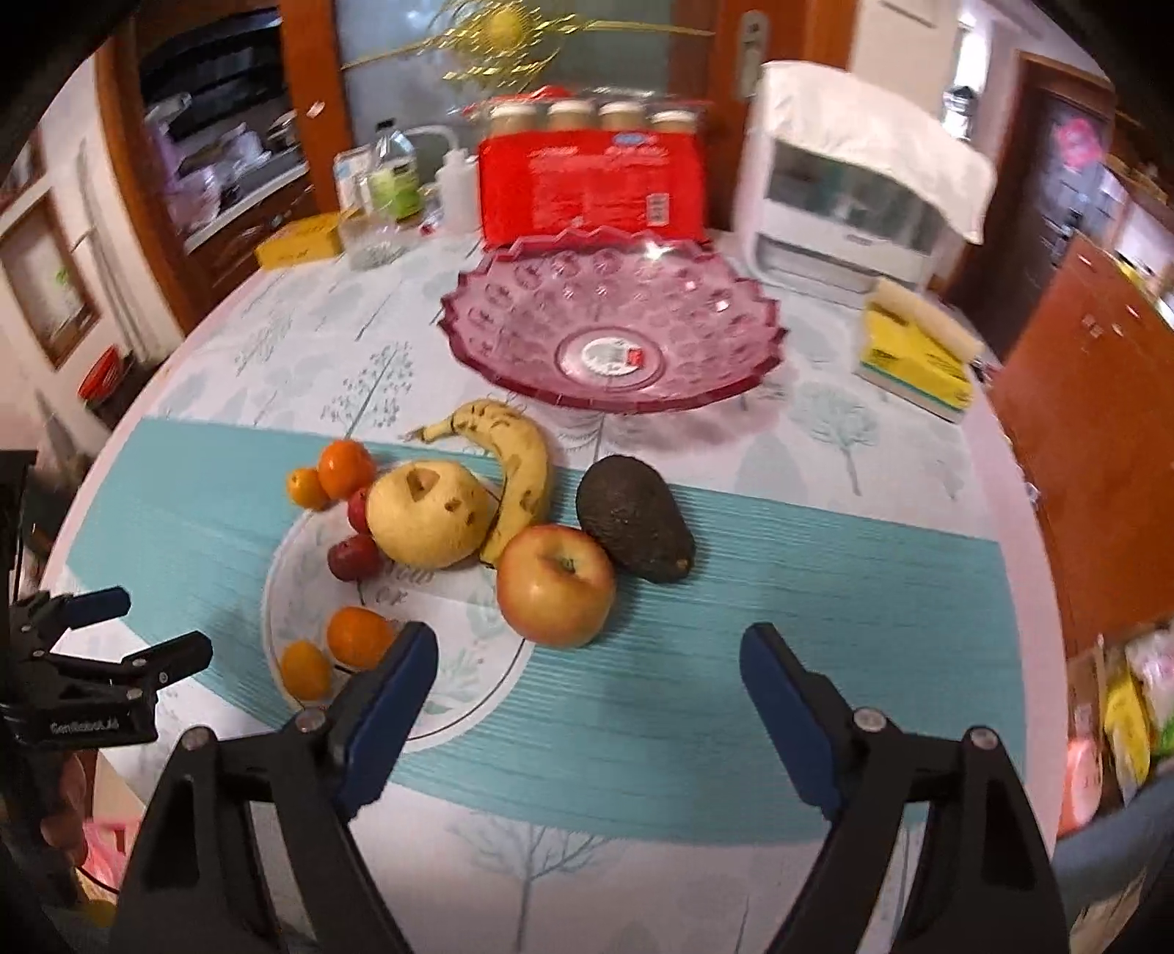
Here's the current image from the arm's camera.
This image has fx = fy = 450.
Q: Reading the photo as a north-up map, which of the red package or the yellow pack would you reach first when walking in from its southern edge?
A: the yellow pack
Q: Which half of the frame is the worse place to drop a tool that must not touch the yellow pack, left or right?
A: right
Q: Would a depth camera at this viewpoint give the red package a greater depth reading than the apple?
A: yes
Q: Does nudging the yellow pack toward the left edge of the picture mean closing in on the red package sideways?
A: yes
